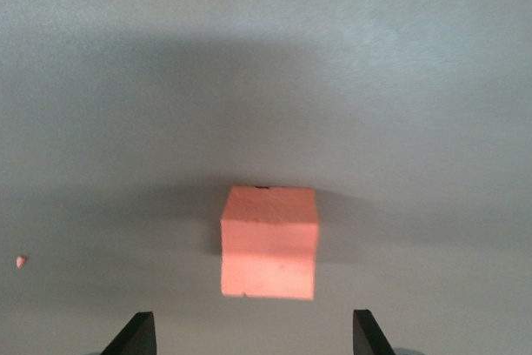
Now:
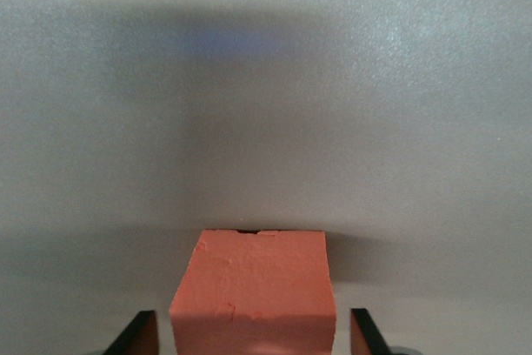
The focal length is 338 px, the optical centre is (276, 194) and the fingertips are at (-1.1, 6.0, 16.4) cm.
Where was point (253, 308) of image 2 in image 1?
[269, 221]
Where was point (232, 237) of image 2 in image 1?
[253, 189]
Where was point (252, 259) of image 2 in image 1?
[267, 200]
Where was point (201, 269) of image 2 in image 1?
[236, 203]
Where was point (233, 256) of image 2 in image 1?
[255, 198]
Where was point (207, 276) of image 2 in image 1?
[240, 206]
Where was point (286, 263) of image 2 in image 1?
[289, 203]
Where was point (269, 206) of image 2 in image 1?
[277, 171]
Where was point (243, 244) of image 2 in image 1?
[261, 193]
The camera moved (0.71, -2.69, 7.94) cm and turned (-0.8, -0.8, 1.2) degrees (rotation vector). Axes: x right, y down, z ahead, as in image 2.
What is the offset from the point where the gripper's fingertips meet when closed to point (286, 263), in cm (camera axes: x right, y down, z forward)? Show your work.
In image 1: (289, 203)
Lens distortion: small
Without the rotation = (289, 203) rotated by (0.8, 0.8, -1.2) degrees = (294, 198)
Shift in y = 198 - 263 = -65 px
Pixels from centre = 198 - 194 = 4 px
Depth = (focal length * move down - pixels from centre * move ahead) / shift = (338 * (-2.69) - 4 * 7.94) / (-65) = (-909.22 - 31.76) / (-65) = -940.98 / (-65) = 14.5 cm
Right of the camera = (x - centre x) * depth / focal length = (286 - 276) * 14.5 / 338 = 0.4 cm
Down from the camera = (y - centre y) * depth / focal length = (263 - 194) * 14.5 / 338 = 3.0 cm
From the fingertips = (right, down, depth) - fingertips = (0.4, 3.0, 14.5) - (-1.1, 6.0, 16.4) = (1.5, -3.0, -1.9) cm
Between the fingers? no
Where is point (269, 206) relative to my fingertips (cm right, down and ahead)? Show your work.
In image 1: (277, 171)
Lens distortion: small
Without the rotation = (277, 171) rotated by (0.8, 0.8, -1.2) degrees = (281, 166)
Shift in y = 166 - 206 = -40 px
Pixels from centre = 166 - 194 = -28 px
Depth = (focal length * move down - pixels from centre * move ahead) / shift = (338 * (-2.69) - (-28) * 7.94) / (-40) = (-909.22 - (-222.32)) / (-40) = -686.9 / (-40) = 17.2 cm
Right of the camera = (x - centre x) * depth / focal length = (269 - 276) * 17.2 / 338 = -0.4 cm
Down from the camera = (y - centre y) * depth / focal length = (206 - 194) * 17.2 / 338 = 0.6 cm
From the fingertips = (right, down, depth) - fingertips = (-0.4, 0.6, 17.2) - (-1.1, 6.0, 16.4) = (0.7, -5.4, 0.8) cm
Between the fingers? no
